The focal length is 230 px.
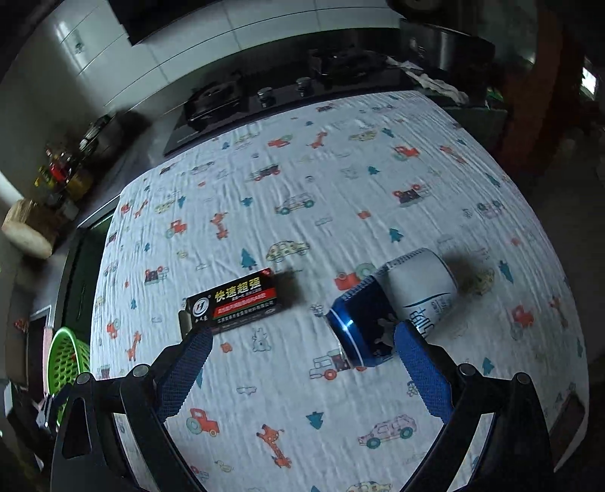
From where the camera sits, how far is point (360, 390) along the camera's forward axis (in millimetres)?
188

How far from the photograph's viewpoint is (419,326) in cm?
16.3

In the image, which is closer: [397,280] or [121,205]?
[397,280]

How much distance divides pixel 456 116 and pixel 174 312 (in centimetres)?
73.6

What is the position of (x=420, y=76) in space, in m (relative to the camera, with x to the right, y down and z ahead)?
(0.342, -0.521, 0.452)

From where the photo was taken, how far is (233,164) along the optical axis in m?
0.379

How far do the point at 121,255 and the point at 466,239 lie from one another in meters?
0.560

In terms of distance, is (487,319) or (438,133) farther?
(438,133)

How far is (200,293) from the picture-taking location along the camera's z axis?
9.76 inches

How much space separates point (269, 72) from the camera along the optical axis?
0.668 m

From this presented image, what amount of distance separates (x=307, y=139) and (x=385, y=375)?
1.206 feet

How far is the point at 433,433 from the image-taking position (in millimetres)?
148

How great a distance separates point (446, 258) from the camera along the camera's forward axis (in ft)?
0.735

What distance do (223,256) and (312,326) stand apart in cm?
14.6

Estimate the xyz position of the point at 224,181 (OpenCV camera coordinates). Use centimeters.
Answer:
(-13.1, -12.7, 36.1)

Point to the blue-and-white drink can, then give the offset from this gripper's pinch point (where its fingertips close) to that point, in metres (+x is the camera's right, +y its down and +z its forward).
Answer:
(390, 303), offset (0.068, -0.001, 0.042)

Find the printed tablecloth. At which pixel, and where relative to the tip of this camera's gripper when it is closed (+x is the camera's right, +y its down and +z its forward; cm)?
(340, 197), offset (4.9, -11.4, 16.2)

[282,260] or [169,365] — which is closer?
[169,365]

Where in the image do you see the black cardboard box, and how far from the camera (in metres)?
[235, 303], 0.233 metres

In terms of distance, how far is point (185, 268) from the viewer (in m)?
0.296
